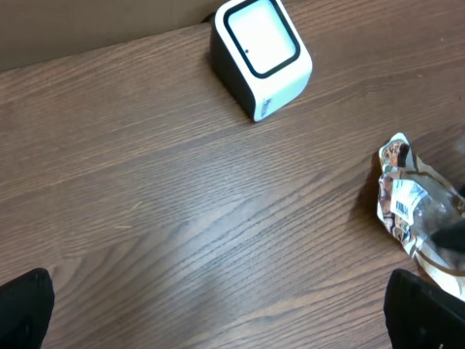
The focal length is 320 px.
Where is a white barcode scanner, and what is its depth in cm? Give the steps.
Position in the image: (262, 62)
Edge pixels: (218, 75), (296, 32)
Span in pixels = sqrt((296 - 218)^2 + (75 - 32)^2) = 89 px
Physical span: about 10.6 cm
Depth = focal length * physical span / span in pixels = 320 * 10.6 / 89 = 38.1 cm
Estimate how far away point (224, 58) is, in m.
0.366
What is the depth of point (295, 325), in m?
0.344
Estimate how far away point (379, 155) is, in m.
0.412
